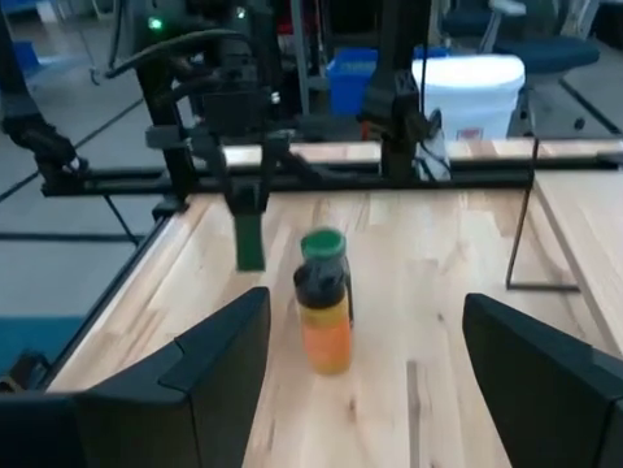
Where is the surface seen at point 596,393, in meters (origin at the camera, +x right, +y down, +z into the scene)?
(0.042, 0.023, 0.059)

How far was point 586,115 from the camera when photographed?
8.733 feet

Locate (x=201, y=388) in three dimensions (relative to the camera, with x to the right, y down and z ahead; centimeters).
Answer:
(-1.6, 2.3, 6.3)

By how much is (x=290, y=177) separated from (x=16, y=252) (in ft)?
6.504

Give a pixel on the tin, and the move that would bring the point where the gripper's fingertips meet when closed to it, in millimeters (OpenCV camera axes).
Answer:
(249,237), offset (-79, -16, 334)

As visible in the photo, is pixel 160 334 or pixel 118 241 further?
pixel 118 241

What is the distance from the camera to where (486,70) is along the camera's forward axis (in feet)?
5.283

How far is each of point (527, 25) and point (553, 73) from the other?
361 mm

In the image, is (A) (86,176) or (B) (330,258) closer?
(B) (330,258)

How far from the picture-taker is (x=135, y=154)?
114.14 inches

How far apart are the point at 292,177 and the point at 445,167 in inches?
10.03

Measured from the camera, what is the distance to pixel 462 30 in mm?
2913

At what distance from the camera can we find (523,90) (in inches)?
102.07

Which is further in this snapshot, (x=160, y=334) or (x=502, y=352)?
(x=160, y=334)

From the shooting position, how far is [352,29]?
134.02 inches

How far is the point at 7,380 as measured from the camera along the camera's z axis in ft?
1.291

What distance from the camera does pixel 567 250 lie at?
307mm

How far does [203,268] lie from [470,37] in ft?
9.876
